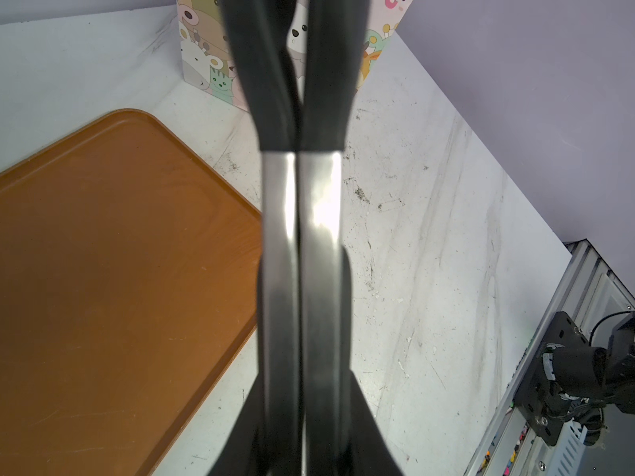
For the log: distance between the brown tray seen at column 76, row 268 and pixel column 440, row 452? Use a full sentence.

Going straight from the brown tray seen at column 76, row 268 to pixel column 440, row 452 covers 43 cm.

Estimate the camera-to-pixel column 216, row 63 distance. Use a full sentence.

Pixel column 216, row 63 has a depth from the camera of 31 cm.

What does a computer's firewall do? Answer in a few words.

Blocks unwanted network traffic.

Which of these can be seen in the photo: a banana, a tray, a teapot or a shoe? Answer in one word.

Tray

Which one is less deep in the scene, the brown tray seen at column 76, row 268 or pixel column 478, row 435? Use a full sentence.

Comparing the brown tray seen at column 76, row 268 and pixel column 478, row 435, the smaller distance from the camera belongs to the brown tray seen at column 76, row 268.

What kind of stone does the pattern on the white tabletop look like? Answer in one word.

Marble

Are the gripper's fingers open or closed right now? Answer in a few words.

They look closed.

